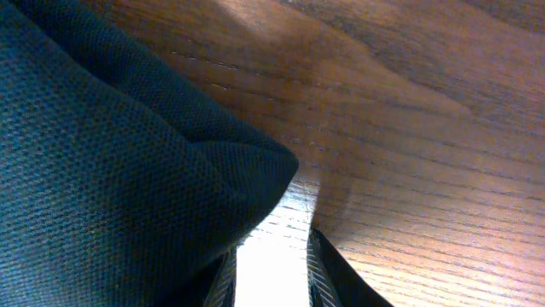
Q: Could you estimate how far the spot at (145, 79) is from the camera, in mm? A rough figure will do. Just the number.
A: 69
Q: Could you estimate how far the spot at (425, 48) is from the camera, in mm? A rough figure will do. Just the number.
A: 71
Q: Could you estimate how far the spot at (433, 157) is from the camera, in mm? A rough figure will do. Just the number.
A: 82
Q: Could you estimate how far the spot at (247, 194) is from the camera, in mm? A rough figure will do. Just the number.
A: 65
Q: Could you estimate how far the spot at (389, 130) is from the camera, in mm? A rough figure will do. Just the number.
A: 80
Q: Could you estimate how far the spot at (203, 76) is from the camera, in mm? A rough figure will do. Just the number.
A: 78
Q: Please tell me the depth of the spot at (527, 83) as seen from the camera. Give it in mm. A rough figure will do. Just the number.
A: 73
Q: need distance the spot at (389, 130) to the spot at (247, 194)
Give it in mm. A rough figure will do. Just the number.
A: 46
